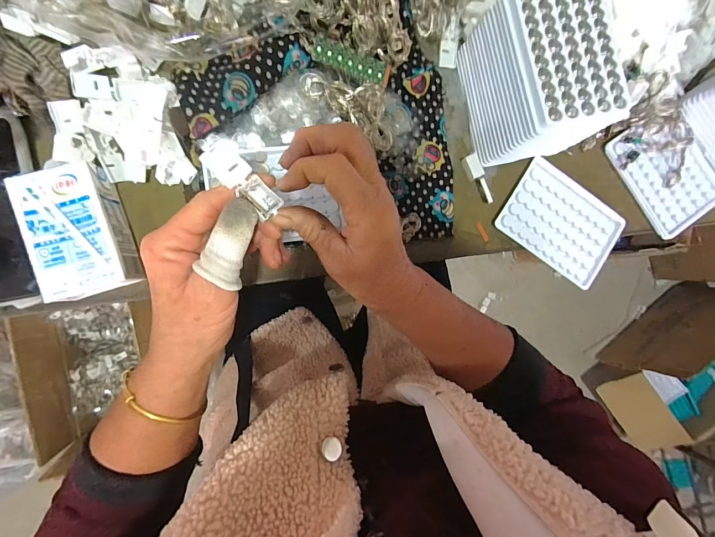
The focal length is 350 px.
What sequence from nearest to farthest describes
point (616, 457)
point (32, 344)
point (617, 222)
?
point (616, 457)
point (617, 222)
point (32, 344)

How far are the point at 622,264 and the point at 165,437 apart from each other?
1.468 metres

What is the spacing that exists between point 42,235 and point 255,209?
0.683 feet

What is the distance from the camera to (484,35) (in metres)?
0.335

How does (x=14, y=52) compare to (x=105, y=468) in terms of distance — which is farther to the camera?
(x=14, y=52)

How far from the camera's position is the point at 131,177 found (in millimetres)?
323

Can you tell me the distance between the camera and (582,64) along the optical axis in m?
0.301

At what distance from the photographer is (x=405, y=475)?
0.245 m

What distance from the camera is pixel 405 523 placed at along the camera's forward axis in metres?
0.203

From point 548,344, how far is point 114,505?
3.900ft

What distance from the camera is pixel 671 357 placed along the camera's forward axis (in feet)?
3.101

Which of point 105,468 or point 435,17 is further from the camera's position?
point 435,17

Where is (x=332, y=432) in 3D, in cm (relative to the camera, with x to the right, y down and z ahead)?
(-1.9, 12.1, 25.8)

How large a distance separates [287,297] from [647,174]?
1.579 feet

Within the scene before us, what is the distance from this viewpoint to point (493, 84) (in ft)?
1.120

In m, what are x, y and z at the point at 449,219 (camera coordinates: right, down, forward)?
(0.098, -0.052, 0.368)

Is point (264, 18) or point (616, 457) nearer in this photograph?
point (616, 457)

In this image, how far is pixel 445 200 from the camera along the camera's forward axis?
1.211 ft

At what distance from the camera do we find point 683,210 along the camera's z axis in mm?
400

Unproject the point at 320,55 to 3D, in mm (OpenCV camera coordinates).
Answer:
(-34, -194, 317)

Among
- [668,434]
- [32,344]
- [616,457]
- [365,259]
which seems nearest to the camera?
[365,259]

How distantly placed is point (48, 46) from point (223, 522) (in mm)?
408

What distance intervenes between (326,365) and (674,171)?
45.4cm
